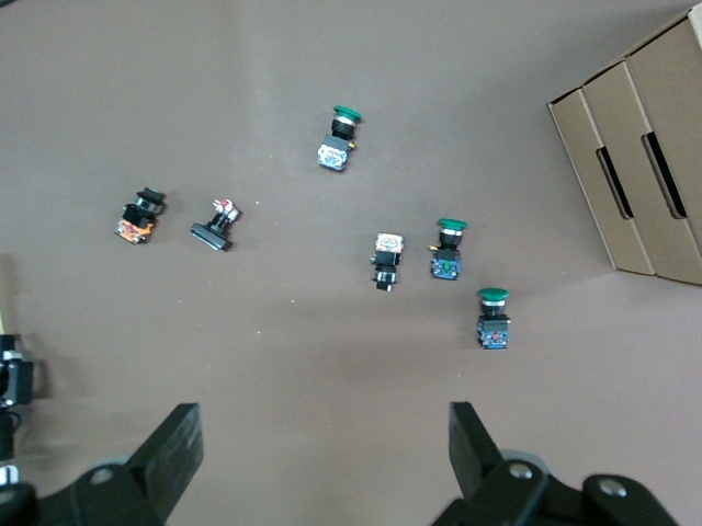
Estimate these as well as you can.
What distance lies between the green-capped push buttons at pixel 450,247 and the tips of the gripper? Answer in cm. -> 42.4 centimeters, roughly.
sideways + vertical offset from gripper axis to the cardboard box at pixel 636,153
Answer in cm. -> To center the cardboard box at pixel 636,153 on the tool axis, the gripper moves 29.7 centimeters to the right and 14.0 centimeters up.
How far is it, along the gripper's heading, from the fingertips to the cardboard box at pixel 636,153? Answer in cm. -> 27.2 centimeters along the approach axis.
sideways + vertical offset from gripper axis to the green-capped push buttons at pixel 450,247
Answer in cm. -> The alignment correction needed for the green-capped push buttons at pixel 450,247 in gripper coordinates is 14.1 centimeters to the right and 3.7 centimeters up.
